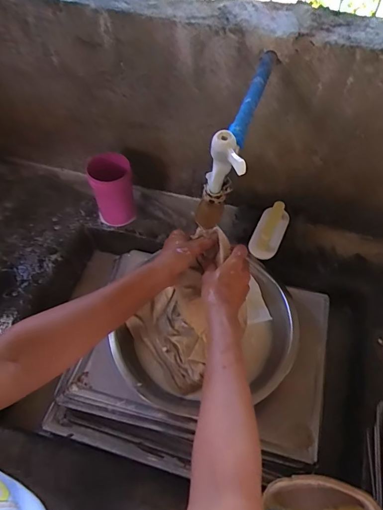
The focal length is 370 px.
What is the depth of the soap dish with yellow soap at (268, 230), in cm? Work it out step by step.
Endpoints: (283, 202), (257, 258)
True span ≈ 12.8 cm
Apparent span = sqrt((283 - 257)^2 + (258 - 202)^2) = 62 px
Distance = focal length * true span / apparent span = 370 * 12.8 / 62 = 76.4 cm
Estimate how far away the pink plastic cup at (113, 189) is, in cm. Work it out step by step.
Endpoints: (106, 152), (119, 226)
True span ≈ 16.1 cm
Apparent span = sqrt((119 - 106)^2 + (226 - 152)^2) = 75 px
Distance = focal length * true span / apparent span = 370 * 16.1 / 75 = 79.4 cm
